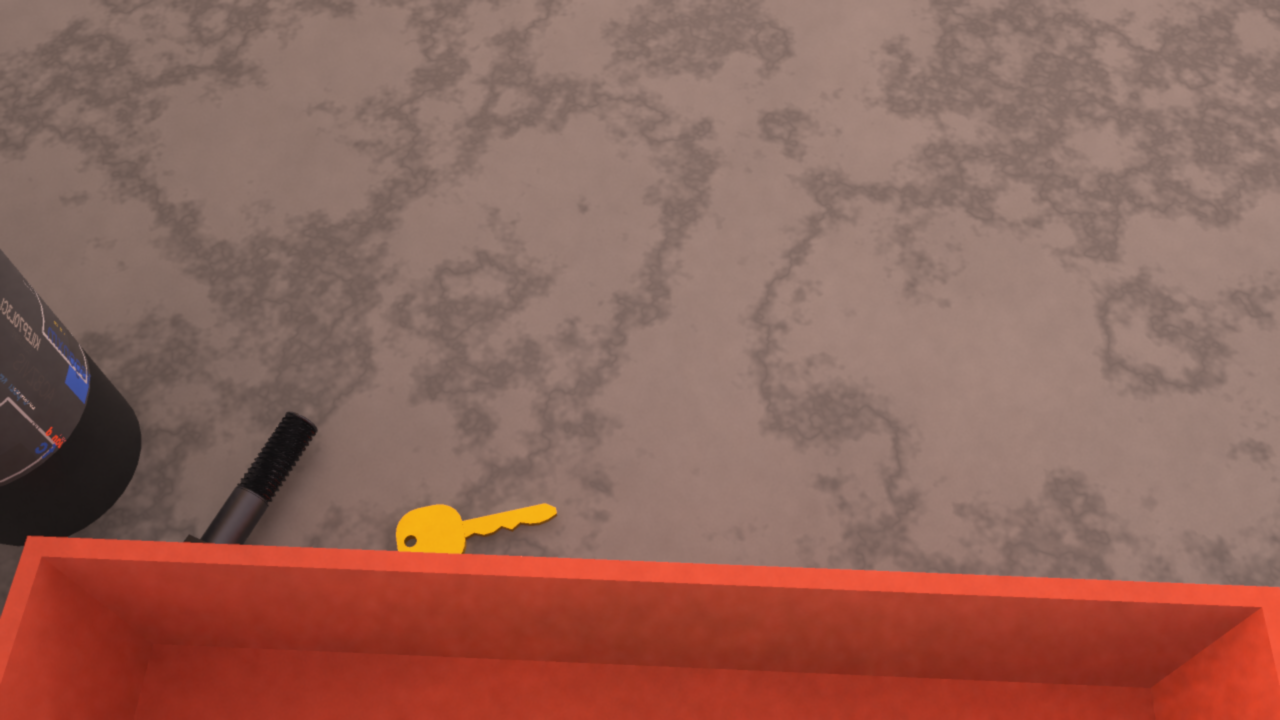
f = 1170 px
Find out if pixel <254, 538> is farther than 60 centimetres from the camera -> No.
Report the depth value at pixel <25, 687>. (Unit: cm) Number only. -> 27.8
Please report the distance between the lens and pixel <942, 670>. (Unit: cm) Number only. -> 32.9
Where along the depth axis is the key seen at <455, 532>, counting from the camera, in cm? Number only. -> 36.1
